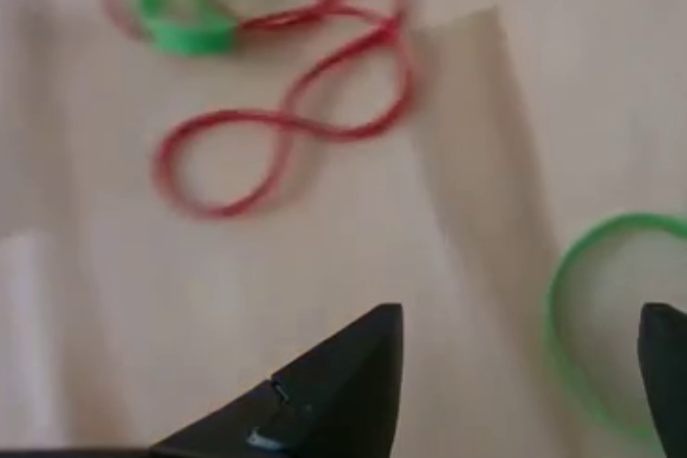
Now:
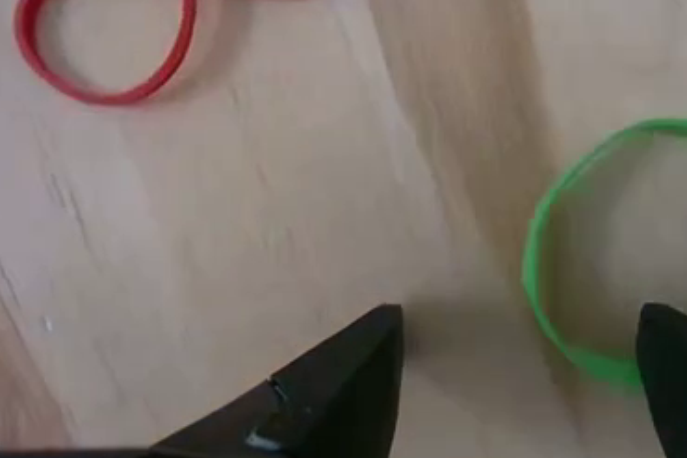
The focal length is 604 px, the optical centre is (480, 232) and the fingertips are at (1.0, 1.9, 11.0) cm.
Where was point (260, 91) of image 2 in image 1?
[329, 209]
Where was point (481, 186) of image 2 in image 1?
[498, 271]
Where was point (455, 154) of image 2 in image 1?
[478, 250]
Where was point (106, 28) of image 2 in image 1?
[221, 162]
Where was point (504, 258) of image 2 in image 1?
[514, 328]
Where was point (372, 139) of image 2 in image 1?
[413, 242]
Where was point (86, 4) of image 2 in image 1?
[210, 145]
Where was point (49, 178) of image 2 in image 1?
[161, 271]
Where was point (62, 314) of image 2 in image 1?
[151, 373]
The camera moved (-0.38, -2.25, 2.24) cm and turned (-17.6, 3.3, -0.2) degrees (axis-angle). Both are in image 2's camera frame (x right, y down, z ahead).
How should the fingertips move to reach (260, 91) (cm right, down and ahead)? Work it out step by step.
Same point in image 1: (329, 209)
Lens distortion: small
Corrected for the turn = (329, 209) rotated by (17.6, -3.3, 0.2) degrees = (281, 12)
Shift in y = 12 - 91 = -79 px
Pixels from centre = 12 - 232 = -220 px
Depth = (focal length × move down - pixels from centre × move ahead) / shift = (604 × (-2.25) - (-220) × 2.24) / (-79) = (-1359 - (-492.8)) / (-79) = -866.2 / (-79) = 11.0 cm
Right of the camera = (x - centre x) × depth / focal length = (260 - 480) × 11.0 / 604 = -4.0 cm
Down from the camera = (y - centre y) × depth / focal length = (91 - 232) × 11.0 / 604 = -2.6 cm
From the fingertips = (right, down, depth) - fingertips = (-4.0, -2.6, 11.0) - (1.0, 1.9, 11.0) = (-5.0, -4.5, 0.0) cm
Between the fingers? no
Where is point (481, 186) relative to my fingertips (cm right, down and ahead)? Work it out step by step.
Same point in image 1: (498, 271)
Lens distortion: small
Corrected for the turn = (498, 271) rotated by (17.6, -3.3, 0.2) degrees = (463, 82)
Shift in y = 82 - 186 = -104 px
Pixels from centre = 82 - 232 = -150 px
Depth = (focal length × move down - pixels from centre × move ahead) / shift = (604 × (-2.25) - (-150) × 2.24) / (-104) = (-1359 - (-336)) / (-104) = -1023 / (-104) = 9.8 cm
Right of the camera = (x - centre x) × depth / focal length = (481 - 480) × 9.8 / 604 = 0.0 cm
Down from the camera = (y - centre y) × depth / focal length = (186 - 232) × 9.8 / 604 = -0.7 cm
From the fingertips = (right, down, depth) - fingertips = (0.0, -0.7, 9.8) - (1.0, 1.9, 11.0) = (-1.0, -2.6, -1.2) cm
Between the fingers? no
